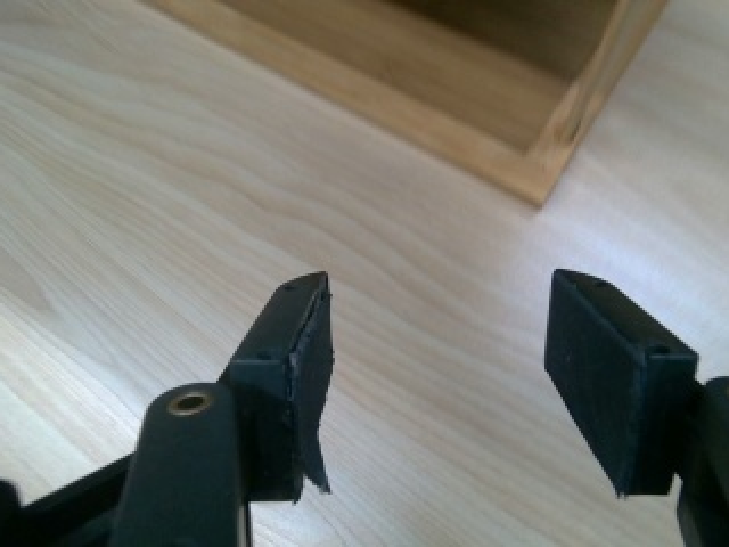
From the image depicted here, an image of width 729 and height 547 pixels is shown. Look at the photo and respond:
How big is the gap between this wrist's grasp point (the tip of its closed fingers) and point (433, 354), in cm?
12.8

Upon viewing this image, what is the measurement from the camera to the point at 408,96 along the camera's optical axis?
27.5cm

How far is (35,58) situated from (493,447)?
1.168 feet

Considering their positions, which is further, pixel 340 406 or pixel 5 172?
pixel 5 172

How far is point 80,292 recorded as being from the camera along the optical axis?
26.8cm

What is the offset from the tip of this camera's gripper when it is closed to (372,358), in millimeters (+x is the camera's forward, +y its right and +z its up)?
(126, -13, -34)

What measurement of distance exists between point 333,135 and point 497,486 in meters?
0.20

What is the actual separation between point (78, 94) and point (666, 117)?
1.123 ft

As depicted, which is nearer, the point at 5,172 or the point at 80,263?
the point at 80,263

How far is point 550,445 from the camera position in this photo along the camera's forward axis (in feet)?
0.70

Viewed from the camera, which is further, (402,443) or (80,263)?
(80,263)

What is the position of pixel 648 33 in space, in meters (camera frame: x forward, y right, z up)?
(0.277, 0.166, 0.141)

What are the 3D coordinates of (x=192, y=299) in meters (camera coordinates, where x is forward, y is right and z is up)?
(0.259, -0.087, -0.013)

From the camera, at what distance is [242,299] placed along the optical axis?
25.5cm

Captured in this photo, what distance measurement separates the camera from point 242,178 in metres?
0.28

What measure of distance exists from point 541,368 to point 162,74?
275 millimetres

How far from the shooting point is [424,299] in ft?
0.80

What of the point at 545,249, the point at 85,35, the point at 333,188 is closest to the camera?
the point at 545,249

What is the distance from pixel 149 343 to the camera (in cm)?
25.4

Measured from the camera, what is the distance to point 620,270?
23.5 cm

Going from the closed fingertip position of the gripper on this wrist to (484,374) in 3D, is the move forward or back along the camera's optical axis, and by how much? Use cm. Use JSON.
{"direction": "forward", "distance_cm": 11.7}

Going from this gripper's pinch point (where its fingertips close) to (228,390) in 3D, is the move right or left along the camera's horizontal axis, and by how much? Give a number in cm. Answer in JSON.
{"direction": "left", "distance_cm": 3.6}

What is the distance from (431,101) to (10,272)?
246 mm

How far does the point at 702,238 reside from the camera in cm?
23.5

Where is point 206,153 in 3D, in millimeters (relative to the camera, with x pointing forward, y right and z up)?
(286, -89, 67)

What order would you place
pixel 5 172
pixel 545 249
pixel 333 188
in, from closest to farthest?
pixel 545 249 < pixel 333 188 < pixel 5 172

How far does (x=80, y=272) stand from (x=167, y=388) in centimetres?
8.3
